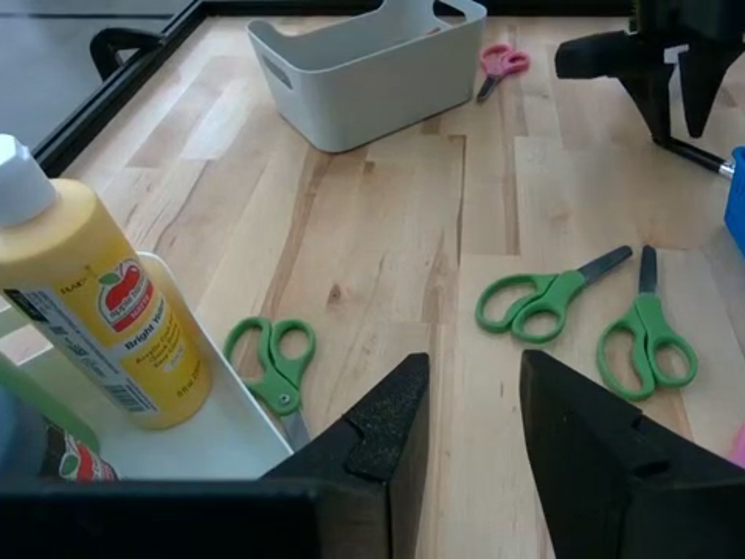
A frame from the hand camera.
[request] How should I move, left or right, to get my gripper in line with the green scissors near [557, 286]?
[reply] right
[request] What horizontal-and-vertical displacement aligns the gripper with the yellow bottle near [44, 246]?
[reply] left 0.150 meters and up 0.007 meters
[request] The green scissors near [557, 286]: how far in front of the fingers, along the direction the hand points?
[reply] 0.217 meters
[request] By how much should the gripper move forward to bring its tips level with the yellow bottle?
[reply] 0.077 meters
